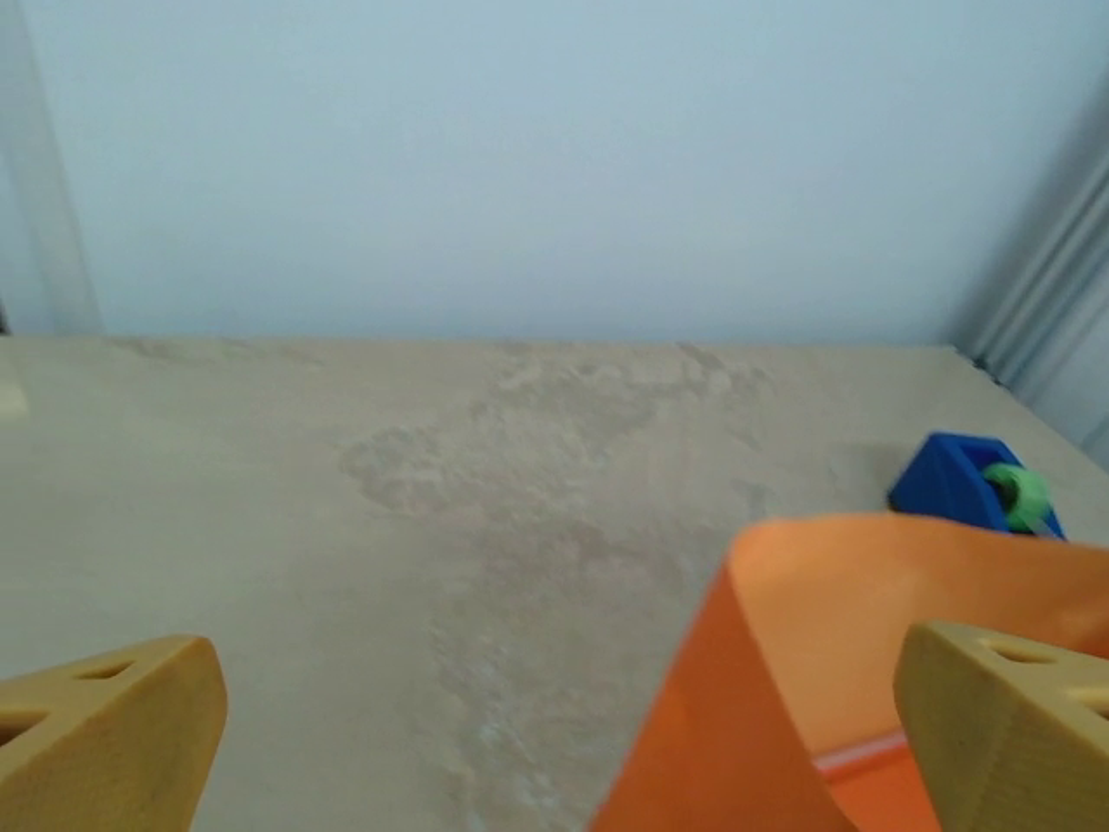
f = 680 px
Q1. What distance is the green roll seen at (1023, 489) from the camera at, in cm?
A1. 42.1

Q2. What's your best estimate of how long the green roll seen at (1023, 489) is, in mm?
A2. 45

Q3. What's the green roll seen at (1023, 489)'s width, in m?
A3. 0.029

